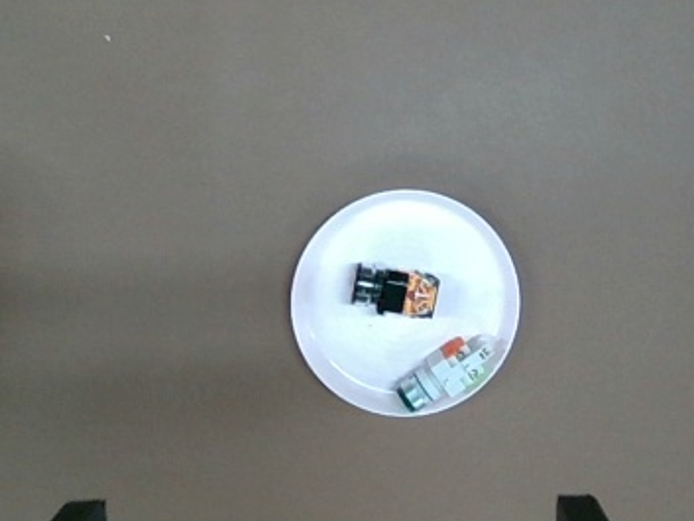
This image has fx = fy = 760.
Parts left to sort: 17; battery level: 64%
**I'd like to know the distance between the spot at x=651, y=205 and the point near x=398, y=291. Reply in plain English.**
About 226 mm.

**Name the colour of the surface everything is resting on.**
Grey-brown

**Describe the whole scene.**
A round, pale dish sits on a plain grey-brown surface, holding two small objects that look like electrical parts. One is black and orange, and the other is mostly whitish with a red-orange patch and a metallic end. Two dark gripper tips show at the bottom edge of the picture.

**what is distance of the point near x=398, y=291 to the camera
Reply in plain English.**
It's roughly 600 mm from the lens.

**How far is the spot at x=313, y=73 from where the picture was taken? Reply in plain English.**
It's about 613 mm away.

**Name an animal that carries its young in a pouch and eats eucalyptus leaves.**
A koala

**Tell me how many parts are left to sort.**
There are 17 parts left to sort.

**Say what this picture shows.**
It shows a view from above of two small, electrical-looking parts on a round white plate.

